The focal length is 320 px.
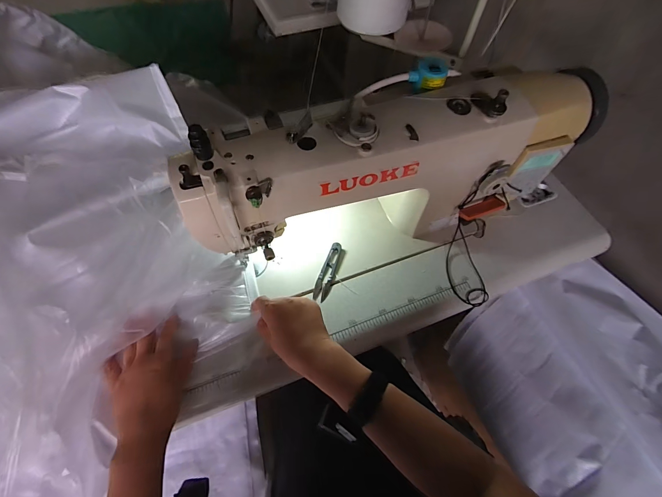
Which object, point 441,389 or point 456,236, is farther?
point 441,389

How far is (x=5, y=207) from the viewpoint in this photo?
1.213 feet

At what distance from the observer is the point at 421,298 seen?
1.686 feet

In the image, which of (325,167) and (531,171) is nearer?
(325,167)

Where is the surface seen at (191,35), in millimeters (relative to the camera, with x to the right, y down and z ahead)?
(-956, -1456, 2201)

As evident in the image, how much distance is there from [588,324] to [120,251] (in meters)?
0.92

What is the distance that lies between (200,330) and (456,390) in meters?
0.89

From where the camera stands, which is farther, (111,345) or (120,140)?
(120,140)

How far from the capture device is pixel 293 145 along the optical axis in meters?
0.35

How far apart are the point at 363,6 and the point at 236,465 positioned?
109.7 centimetres

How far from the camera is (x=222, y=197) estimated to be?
0.999ft

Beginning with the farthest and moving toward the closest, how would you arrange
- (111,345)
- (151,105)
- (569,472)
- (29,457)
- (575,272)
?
(575,272) → (569,472) → (151,105) → (111,345) → (29,457)

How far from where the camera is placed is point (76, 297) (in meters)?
0.38

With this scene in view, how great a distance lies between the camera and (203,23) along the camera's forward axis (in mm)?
2304

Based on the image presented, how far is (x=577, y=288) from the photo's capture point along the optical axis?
2.463ft

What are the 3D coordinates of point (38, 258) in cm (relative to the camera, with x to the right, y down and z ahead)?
(-32.3, 1.1, 35.5)

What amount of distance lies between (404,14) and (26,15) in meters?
1.17

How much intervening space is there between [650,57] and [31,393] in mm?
1147

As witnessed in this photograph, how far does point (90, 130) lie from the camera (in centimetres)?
46.2

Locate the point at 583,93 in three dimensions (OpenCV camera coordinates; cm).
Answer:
(36.4, -22.4, 46.4)

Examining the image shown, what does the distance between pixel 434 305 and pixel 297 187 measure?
0.992 ft

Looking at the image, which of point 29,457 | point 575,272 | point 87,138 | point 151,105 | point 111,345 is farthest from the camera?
point 575,272

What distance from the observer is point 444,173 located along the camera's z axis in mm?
454
